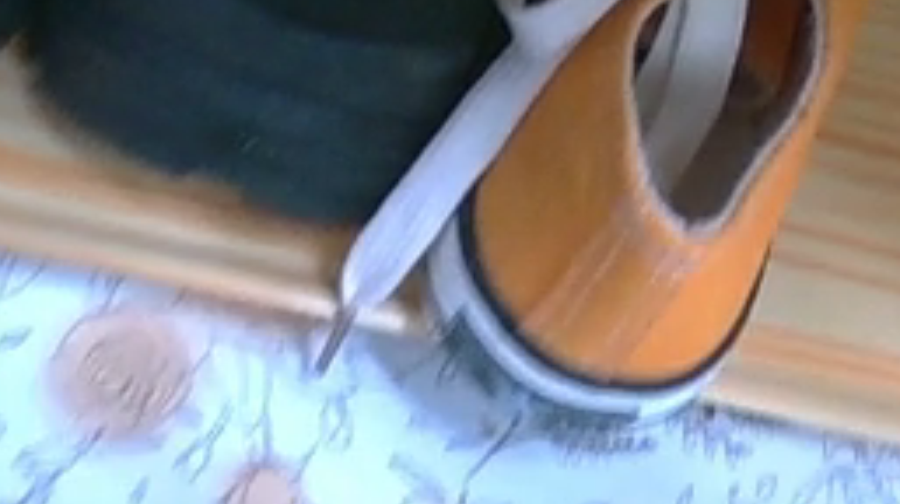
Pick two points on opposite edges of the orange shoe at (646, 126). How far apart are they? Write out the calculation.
Physical span ~ 5.7 cm
Endpoints: (501, 59), (790, 193)
Apparent span = sqrt((790 - 501)**2 + (193 - 59)**2) = 319 px
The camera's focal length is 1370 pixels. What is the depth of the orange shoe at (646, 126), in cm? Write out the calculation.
Distance from the camera = focal length * physical span / apparent span = 1370 * 5.7 / 319 = 24.5 cm
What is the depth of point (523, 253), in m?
0.239
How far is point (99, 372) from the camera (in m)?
0.270
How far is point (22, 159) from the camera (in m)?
0.265
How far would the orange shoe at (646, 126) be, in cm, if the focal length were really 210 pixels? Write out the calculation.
Distance from the camera = focal length * physical span / apparent span = 210 * 5.7 / 319 = 3.8 cm
